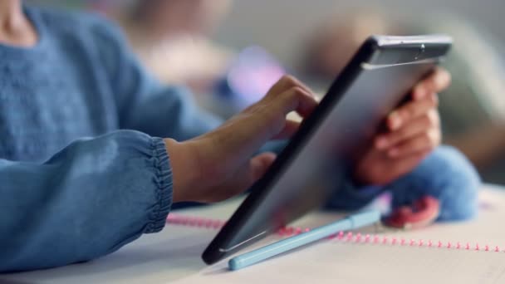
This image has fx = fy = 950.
Along the camera's viewing axis, the blue pen located at (304, 238) is 0.720m out.
The distance separating the ribbed sleeve cuff located at (161, 185) and the point at (18, 149) is roughly 0.240m.
The nearer to the camera, of the point at (416, 100) and the tablet located at (331, 137), is the tablet located at (331, 137).
The vector from the red object on desk located at (415, 214) to the blue pen located at (304, 238) has a length of 0.136m.
Measured from the camera, the farther of the red object on desk located at (415, 214) and the ribbed sleeve cuff located at (161, 185) is the red object on desk.
The straight-line distance between the tablet located at (331, 137) and the point at (416, 100) is 0.155m.
